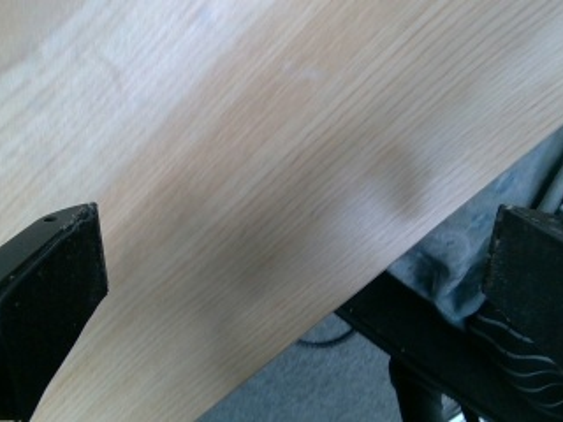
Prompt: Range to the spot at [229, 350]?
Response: about 13.4 cm

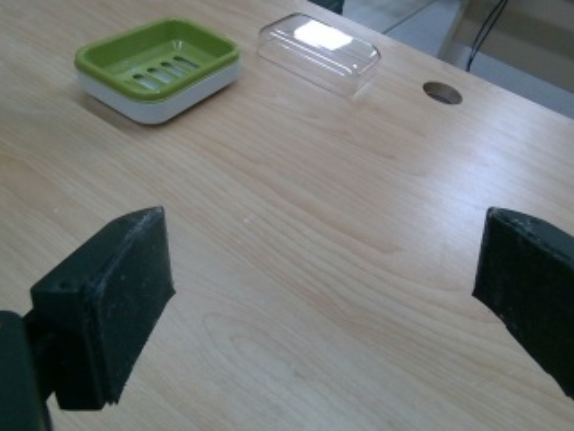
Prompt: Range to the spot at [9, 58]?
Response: about 37.5 cm

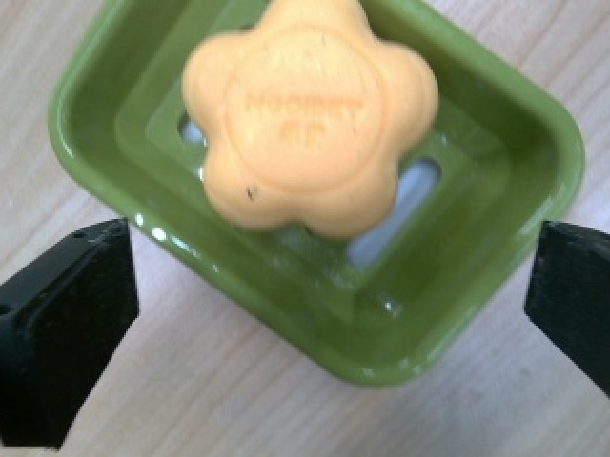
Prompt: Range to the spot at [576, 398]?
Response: about 14.8 cm

